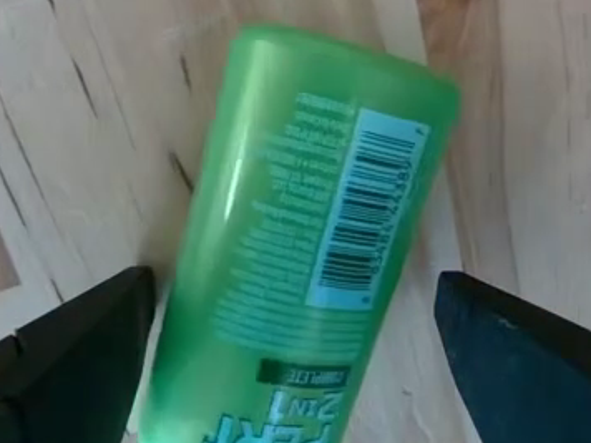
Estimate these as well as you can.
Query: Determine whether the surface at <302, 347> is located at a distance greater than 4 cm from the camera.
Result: yes
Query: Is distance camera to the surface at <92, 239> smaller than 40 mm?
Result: no
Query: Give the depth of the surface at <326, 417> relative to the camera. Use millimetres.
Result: around 95 mm
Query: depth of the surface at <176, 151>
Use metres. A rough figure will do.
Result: around 0.10 m
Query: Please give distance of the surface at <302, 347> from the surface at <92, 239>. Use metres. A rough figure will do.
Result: around 0.05 m
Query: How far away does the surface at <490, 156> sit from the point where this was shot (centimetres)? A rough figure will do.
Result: around 11 cm
